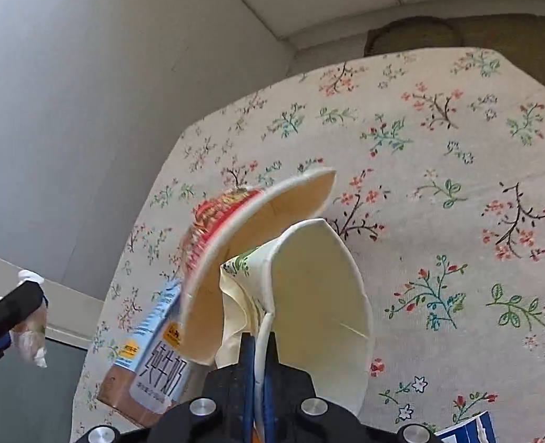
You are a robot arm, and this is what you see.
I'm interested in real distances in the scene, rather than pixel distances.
Say how far the point at [19, 301] is from the point at [463, 292].

Around 27 cm, point to point.

Which sits in front relative to the camera, the point at [482, 286] or the point at [480, 143]?

That would be the point at [482, 286].

By how much does the camera's distance to the point at [197, 16] exceed its distance to the point at [463, 292]?

About 51 cm.

From where this photo was taken, how far away is the point at [19, 301]?

About 15 cm.

Tell me the distance from the camera to the point at [230, 106].

43 cm from the camera.

What distance is the point at [224, 96] from the camera at?

It's 76 cm away.

Judging from the image, how far is the point at [480, 143] from the point at [197, 16]?

Roughly 74 cm.

How far would I have to move to get from the point at [482, 286] to the point at [224, 96] in a straight line?

That's roughly 73 cm.

